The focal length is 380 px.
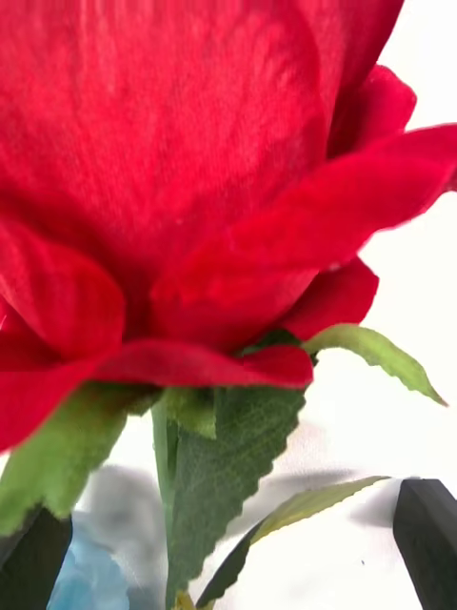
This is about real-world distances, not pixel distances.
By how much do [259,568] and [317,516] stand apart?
24 millimetres

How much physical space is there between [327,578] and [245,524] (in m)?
0.03

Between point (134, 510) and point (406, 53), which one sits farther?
point (134, 510)

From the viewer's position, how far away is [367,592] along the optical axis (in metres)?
0.10

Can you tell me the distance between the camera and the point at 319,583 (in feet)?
0.35

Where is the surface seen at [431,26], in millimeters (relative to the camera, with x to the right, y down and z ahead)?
(47, -63, 83)

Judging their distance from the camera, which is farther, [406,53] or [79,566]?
[79,566]

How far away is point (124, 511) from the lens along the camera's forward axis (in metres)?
0.11

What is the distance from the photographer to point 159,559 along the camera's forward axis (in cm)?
11.2

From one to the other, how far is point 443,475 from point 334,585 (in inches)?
1.77

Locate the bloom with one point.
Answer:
(171,162)

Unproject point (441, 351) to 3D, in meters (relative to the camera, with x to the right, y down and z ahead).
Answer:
(0.054, 0.011, 0.093)

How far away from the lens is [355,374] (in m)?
0.10

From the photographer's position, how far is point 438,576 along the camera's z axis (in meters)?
0.08

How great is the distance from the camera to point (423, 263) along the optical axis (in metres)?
0.09

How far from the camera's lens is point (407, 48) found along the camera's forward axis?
0.276ft
